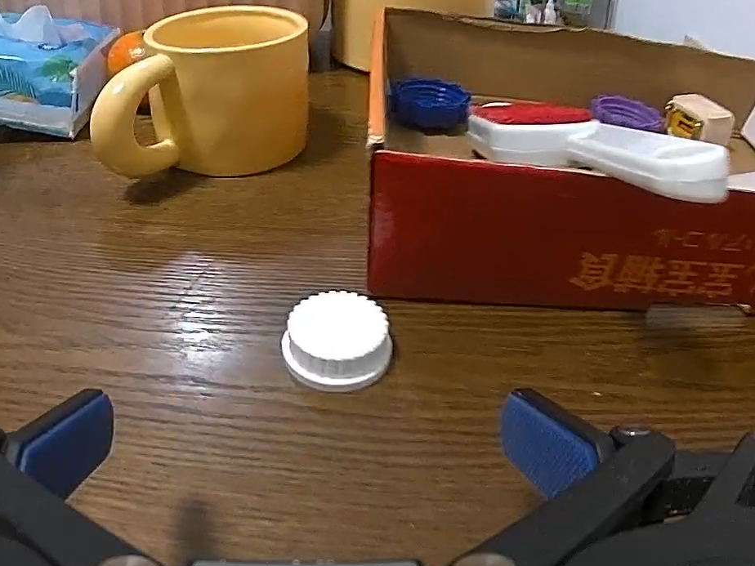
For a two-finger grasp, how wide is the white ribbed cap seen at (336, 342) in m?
0.040
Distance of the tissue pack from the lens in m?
0.359
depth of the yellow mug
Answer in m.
0.307
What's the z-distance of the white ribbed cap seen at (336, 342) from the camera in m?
0.217
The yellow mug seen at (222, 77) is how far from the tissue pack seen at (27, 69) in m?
0.151
